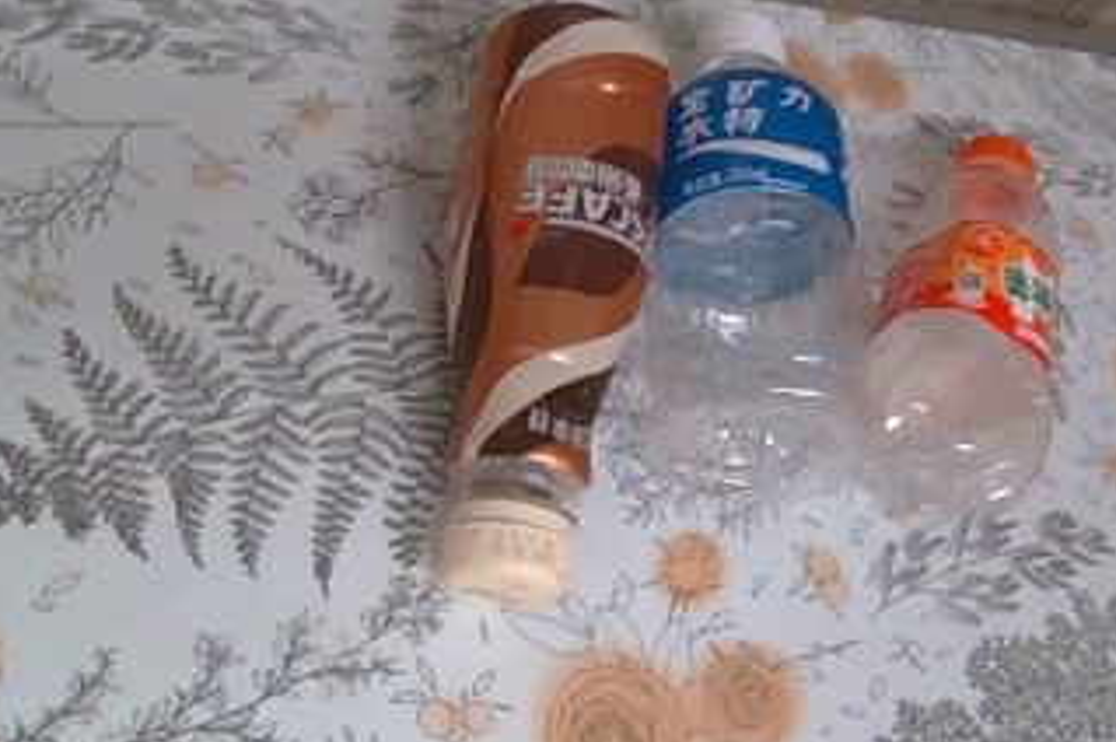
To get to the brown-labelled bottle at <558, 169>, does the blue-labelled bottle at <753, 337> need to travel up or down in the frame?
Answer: Up.
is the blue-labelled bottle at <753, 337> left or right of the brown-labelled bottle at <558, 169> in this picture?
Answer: Right.
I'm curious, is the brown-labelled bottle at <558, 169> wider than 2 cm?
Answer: Yep.
